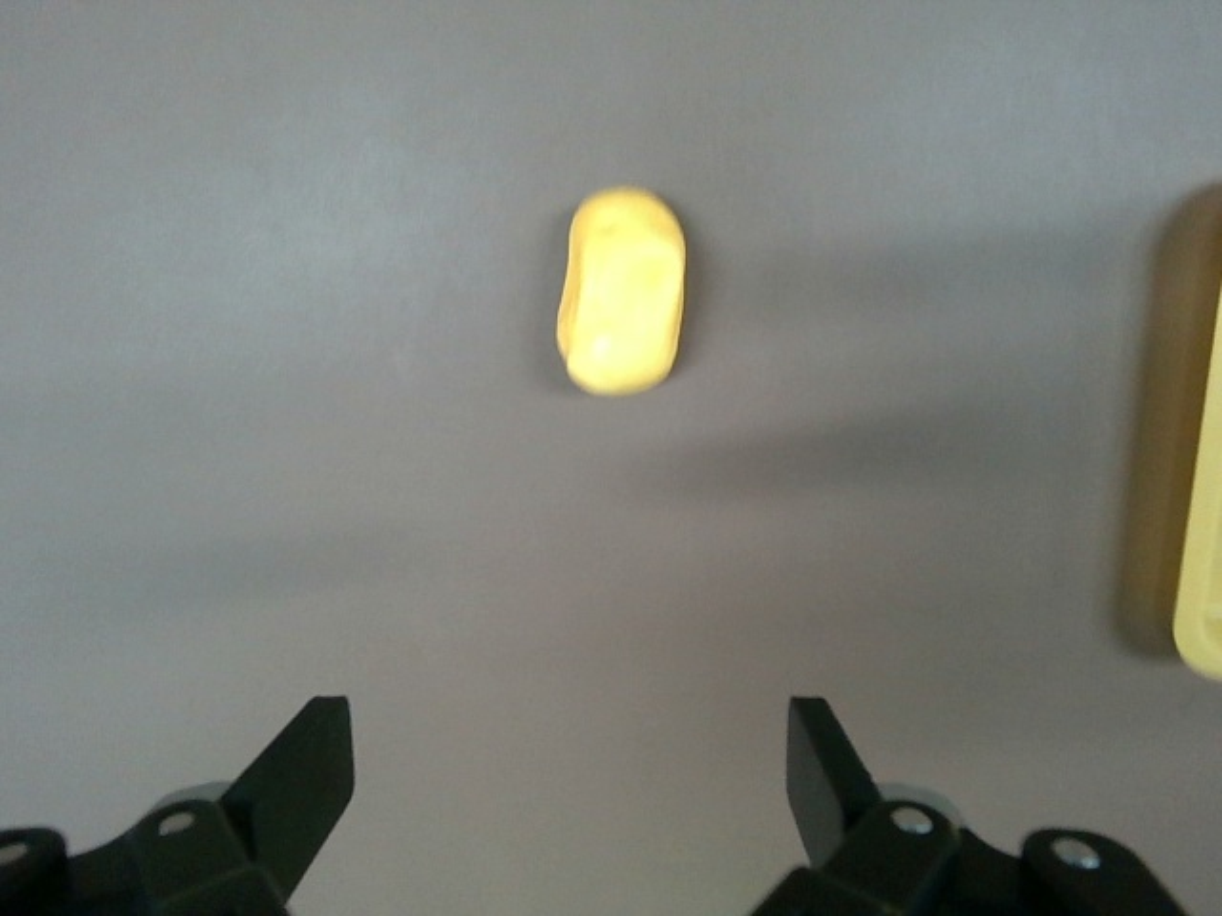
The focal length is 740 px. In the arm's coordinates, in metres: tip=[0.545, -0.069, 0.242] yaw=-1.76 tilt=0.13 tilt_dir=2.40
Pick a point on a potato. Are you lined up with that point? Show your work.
Potato: at (623, 289)
Where the gripper would land: (626, 498)
Offset right in the image ~ 0.002 m
Offset up in the image ~ 0.105 m
Image right, in the arm's axes = (cos(yaw), sin(yaw)) = (cos(-1.76), sin(-1.76)) = (-0.188, -0.982)
Image up, in the arm's axes = (-sin(yaw), cos(yaw)) = (0.982, -0.188)
Move = offset right * image right + offset up * image up = 0.002 * (-0.188, -0.982) + 0.105 * (0.982, -0.188) = (0.103, -0.022) m
New position = tip + move = (0.545, -0.069) + (0.103, -0.022) = (0.648, -0.091) m
Distance to move = sqrt(0.103**2 + (-0.022)**2) = 0.105 m
Lined up (within 0.02 m)? 0.105 >= 0.02, so no
